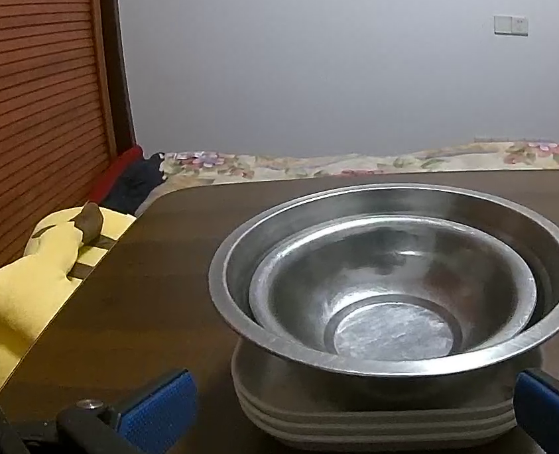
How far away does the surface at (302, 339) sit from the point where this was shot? 23.7 cm.
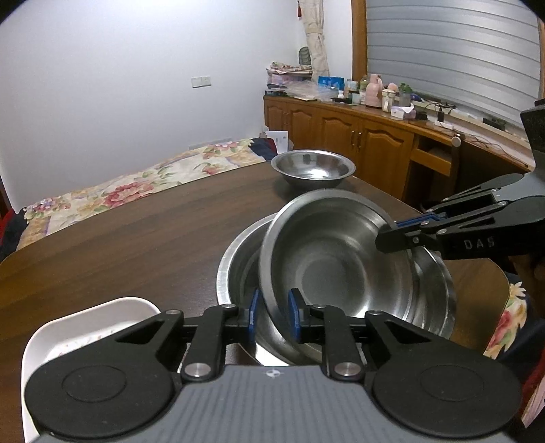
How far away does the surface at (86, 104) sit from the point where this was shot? 135.7 cm.
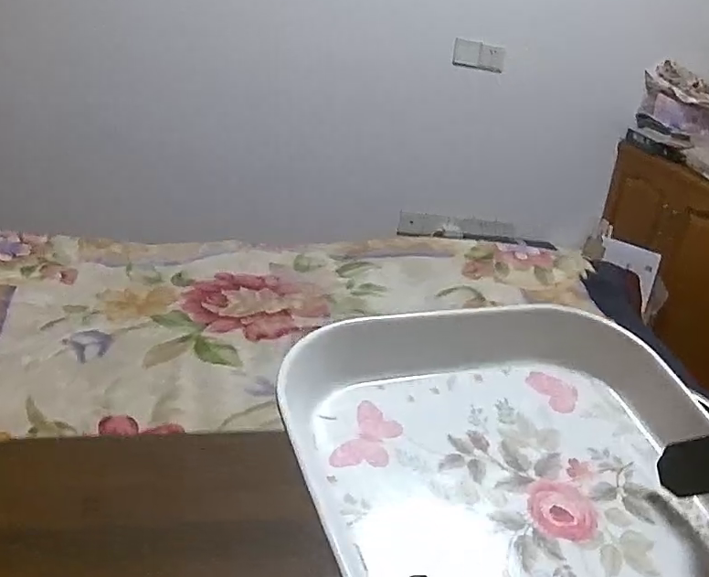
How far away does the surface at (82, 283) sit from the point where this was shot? 120.0 cm.
